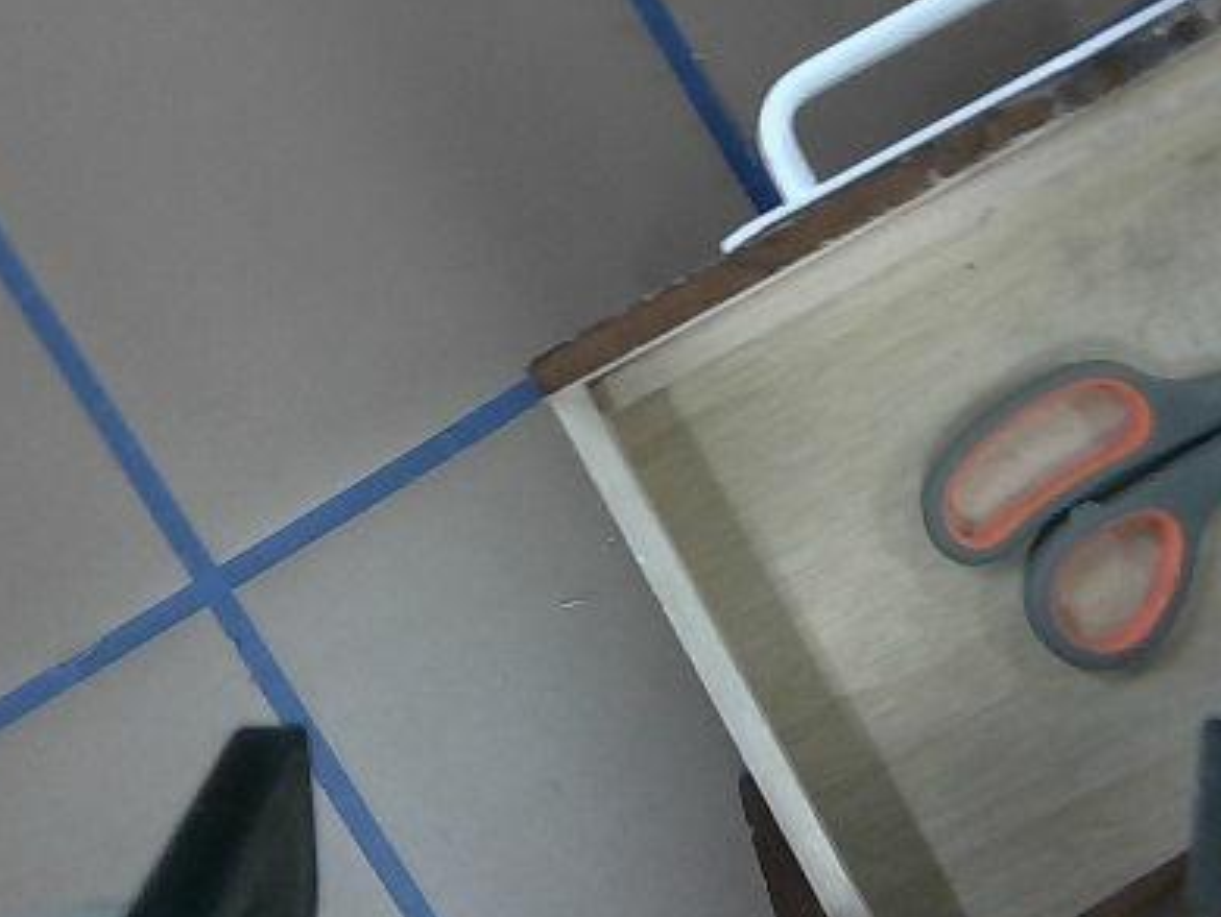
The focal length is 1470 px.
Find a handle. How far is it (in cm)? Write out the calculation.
Location: (1066, 436)
Edge pixels: (1056, 370), (1123, 480)
Size in the image = √((1123 - 1056)² + (480 - 370)²) = 129 px
Actual size ≈ 3.5 cm
Depth = focal length · actual size / size in the image = 1470 · 3.5 / 129 = 39.9 cm
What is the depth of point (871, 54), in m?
0.373
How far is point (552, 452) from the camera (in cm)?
52.6
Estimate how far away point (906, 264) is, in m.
0.402
